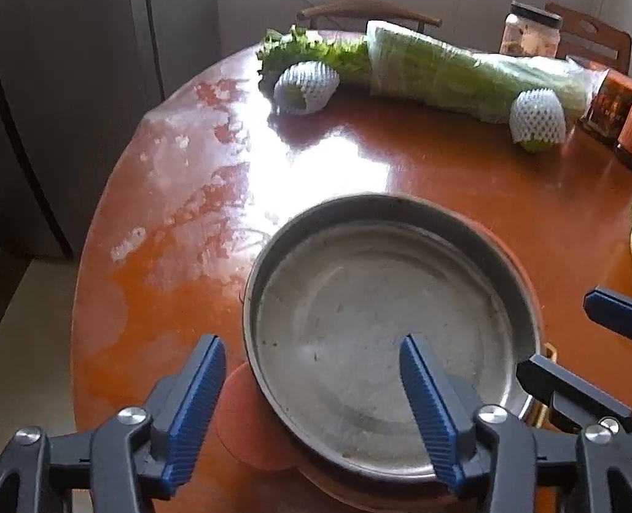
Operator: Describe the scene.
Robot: A shiny reddish-brown round table holds an empty metal pan, with leafy greens in clear wrap and two items in white foam netting behind it. Jars stand near the far right edge, and dark gripper fingers with blue pads reach in from the bottom.
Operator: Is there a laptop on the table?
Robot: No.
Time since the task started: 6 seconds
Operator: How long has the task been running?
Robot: 6 seconds.
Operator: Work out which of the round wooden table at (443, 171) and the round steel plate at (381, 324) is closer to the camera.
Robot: The round steel plate.
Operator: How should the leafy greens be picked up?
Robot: Gently, without crushing the leaves.
